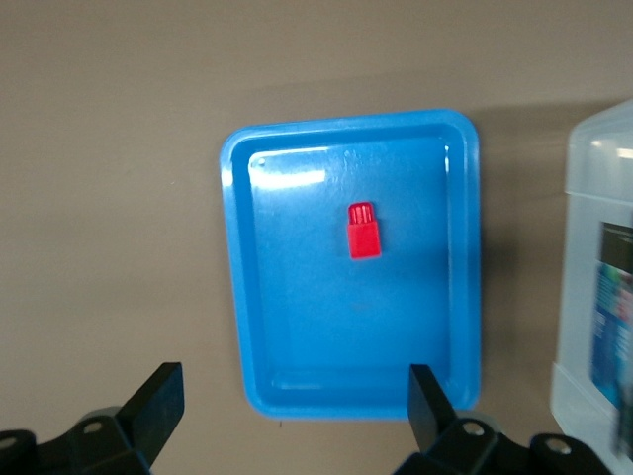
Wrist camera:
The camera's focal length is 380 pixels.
Operator: How far is the blue tray at (297, 395) from where the picture was taken?
Robot: 45.3 centimeters.
Operator: The spot at pixel (581, 430) and the blue tray at (297, 395): distance?
Robot: 29.3 centimeters.
Operator: Could you check if the spot at pixel (46, 38) is closer to the camera than 20 centimeters?
Robot: No.
Operator: Estimate the camera's range to the spot at pixel (544, 338).
Robot: 42.0 centimeters.
